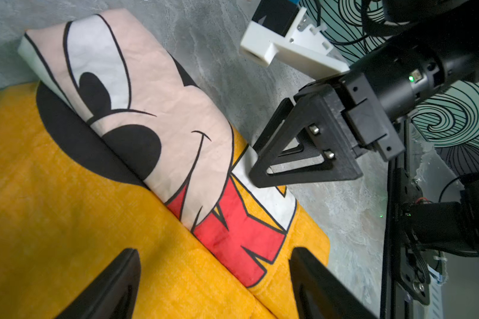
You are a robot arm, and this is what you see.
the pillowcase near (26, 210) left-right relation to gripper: left
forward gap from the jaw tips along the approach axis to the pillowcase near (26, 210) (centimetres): 2.8
